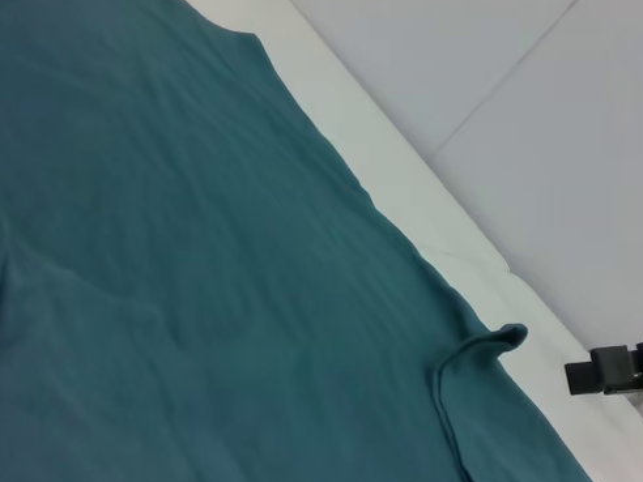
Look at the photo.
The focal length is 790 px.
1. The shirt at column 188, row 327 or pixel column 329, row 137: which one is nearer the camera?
Closer: the shirt at column 188, row 327
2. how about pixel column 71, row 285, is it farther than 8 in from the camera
yes
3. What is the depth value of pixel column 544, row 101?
Looks like 0.907 m.
